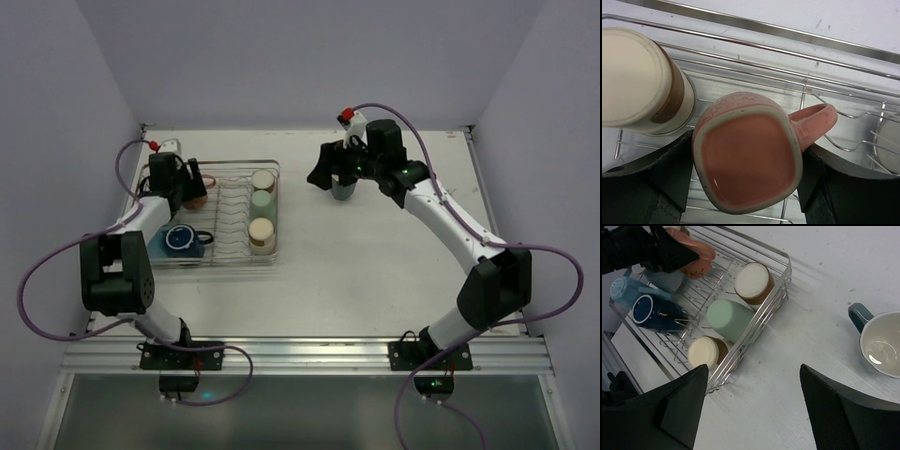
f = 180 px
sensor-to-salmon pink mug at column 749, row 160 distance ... 10.4cm.
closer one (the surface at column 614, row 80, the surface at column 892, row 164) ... The surface at column 614, row 80.
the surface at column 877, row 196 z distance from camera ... 5.4cm.
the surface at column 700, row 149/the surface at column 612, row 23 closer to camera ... The surface at column 700, row 149.
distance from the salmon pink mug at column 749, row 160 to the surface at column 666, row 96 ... 7.0cm.
